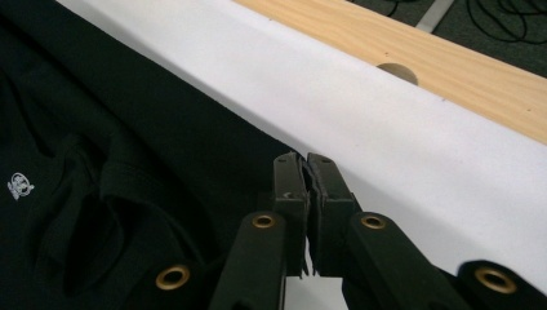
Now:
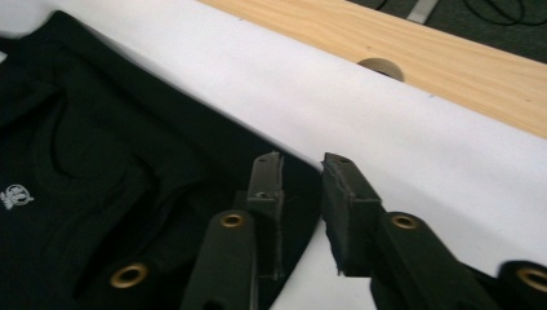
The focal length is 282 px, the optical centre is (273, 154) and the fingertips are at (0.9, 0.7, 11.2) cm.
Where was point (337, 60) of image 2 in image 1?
[357, 62]
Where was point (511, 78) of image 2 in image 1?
[514, 88]
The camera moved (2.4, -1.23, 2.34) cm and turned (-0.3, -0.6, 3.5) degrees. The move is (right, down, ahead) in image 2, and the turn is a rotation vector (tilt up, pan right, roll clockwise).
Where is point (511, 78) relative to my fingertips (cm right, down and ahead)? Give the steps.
In image 1: (514, 88)
Lens distortion: small
With the camera's turn undone = (514, 88) rotated by (0.3, 0.6, -3.5) degrees = (515, 71)
Parallax in y = 71 − 78 = -7 px, too small to triangulate
Depth by eye ≈ 24.9 cm
Right of the camera ≈ 21.3 cm
Down from the camera ≈ -6.9 cm
Offset = (right, down, depth) − fingertips = (21.3, -6.9, 24.9) − (0.9, 0.7, 11.2) = (20.4, -7.6, 13.7) cm
Between the fingers? no
